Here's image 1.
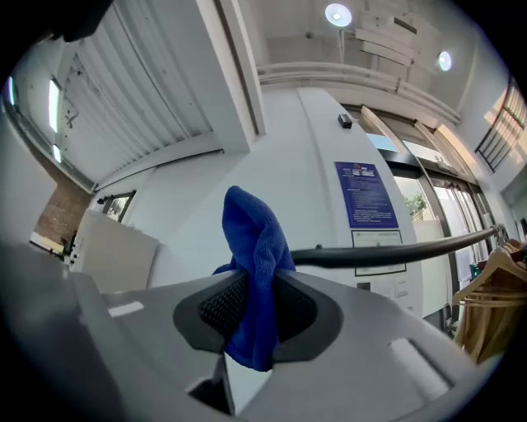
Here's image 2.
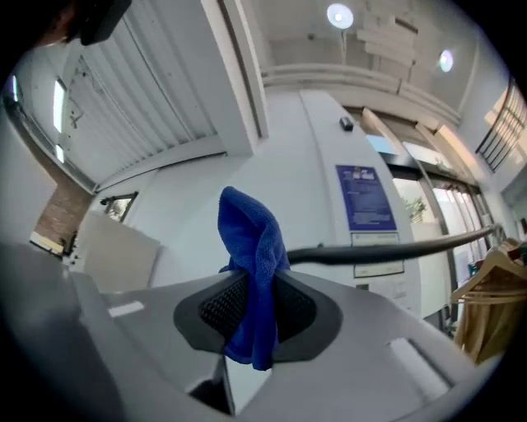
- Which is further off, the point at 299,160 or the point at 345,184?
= point at 299,160
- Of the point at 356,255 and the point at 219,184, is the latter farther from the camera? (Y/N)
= Y
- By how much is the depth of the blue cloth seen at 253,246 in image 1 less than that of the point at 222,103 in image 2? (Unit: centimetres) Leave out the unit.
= 53.4
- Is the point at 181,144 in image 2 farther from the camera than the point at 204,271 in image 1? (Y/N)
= Y
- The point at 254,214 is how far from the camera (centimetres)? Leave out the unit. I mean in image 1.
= 10.8
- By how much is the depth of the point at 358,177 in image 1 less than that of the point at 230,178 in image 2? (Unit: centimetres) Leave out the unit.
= 26.0
